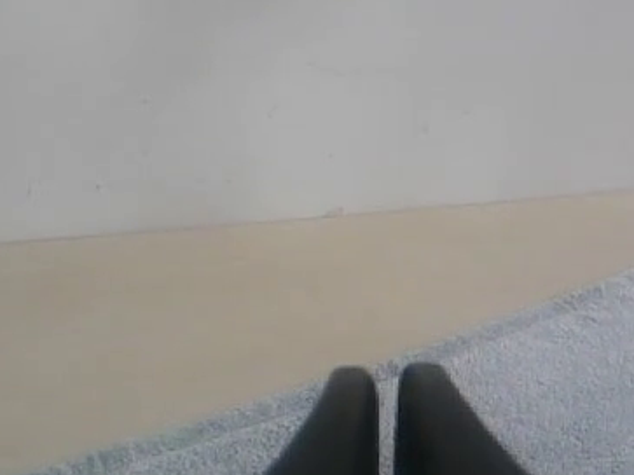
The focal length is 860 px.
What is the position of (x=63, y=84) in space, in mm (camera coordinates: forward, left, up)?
(675, 191, 116)

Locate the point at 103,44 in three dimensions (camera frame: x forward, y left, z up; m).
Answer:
(0.669, 0.160, 0.146)

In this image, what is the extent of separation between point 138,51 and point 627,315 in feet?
1.52

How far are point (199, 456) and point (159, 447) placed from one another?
0.03 metres

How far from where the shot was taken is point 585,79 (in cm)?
84.3

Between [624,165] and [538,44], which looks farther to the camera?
[624,165]

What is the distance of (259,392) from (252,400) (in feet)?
0.03

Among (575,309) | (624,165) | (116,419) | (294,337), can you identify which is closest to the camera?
(116,419)

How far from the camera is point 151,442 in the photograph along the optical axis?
543mm

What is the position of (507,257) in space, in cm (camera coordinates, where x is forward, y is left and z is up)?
(79.8, -17.9, -1.9)

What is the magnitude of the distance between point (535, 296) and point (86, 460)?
402 millimetres

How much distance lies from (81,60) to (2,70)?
55 mm

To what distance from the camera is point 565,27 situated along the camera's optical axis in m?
0.80

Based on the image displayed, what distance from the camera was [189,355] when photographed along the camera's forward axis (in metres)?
0.62

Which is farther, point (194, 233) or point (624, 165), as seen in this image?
point (624, 165)

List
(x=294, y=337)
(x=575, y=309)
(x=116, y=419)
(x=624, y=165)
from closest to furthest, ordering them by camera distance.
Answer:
(x=116, y=419) → (x=294, y=337) → (x=575, y=309) → (x=624, y=165)

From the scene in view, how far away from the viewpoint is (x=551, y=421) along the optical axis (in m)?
0.60

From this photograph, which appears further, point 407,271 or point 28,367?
point 407,271

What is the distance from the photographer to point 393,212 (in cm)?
85.2

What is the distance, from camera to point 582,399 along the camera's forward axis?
0.62 metres

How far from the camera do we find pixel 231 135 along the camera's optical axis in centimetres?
74.6

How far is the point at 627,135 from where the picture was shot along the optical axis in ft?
2.98

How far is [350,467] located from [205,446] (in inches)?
18.71
